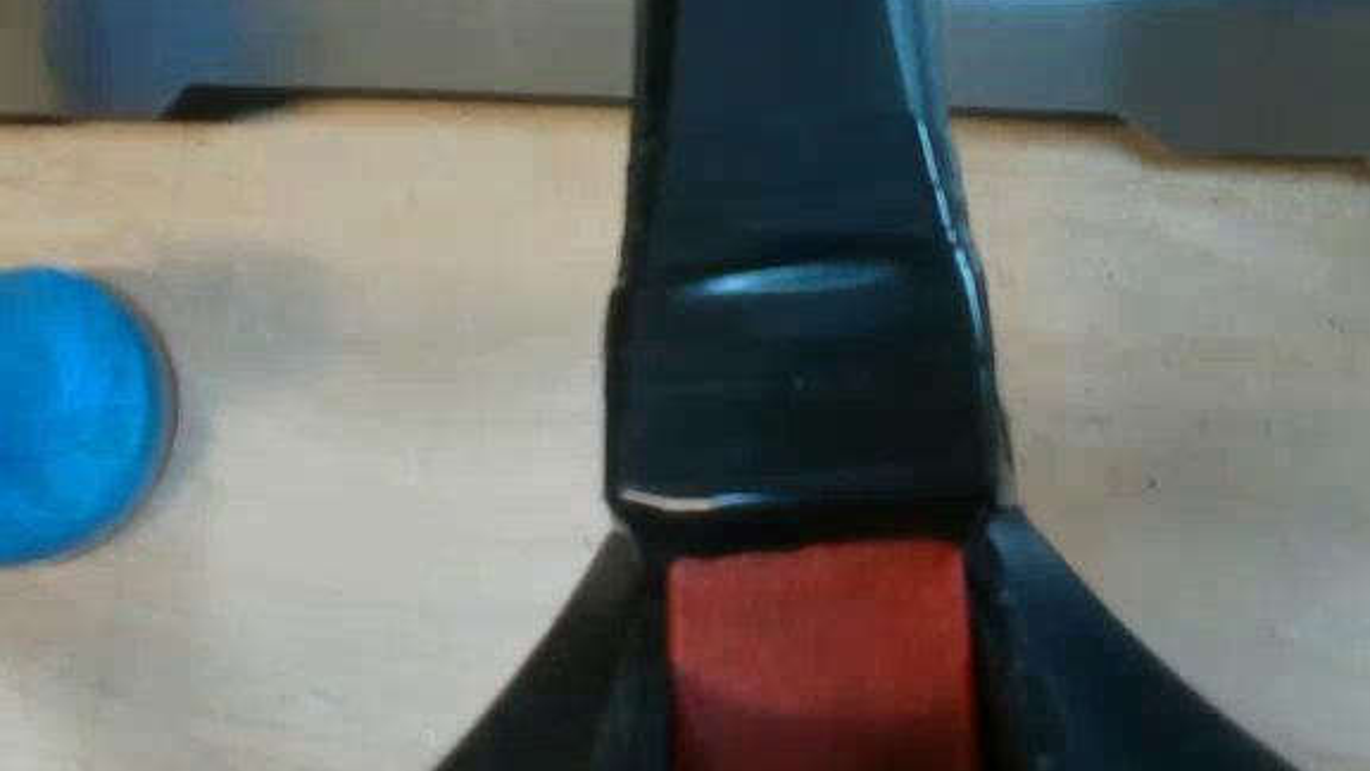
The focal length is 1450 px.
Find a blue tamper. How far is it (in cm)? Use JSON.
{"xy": [70, 412], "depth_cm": 23.5}
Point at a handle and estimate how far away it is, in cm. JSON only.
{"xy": [800, 163], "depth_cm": 9.5}
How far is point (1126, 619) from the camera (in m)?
0.228
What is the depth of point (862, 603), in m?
0.091
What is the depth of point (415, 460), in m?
0.246
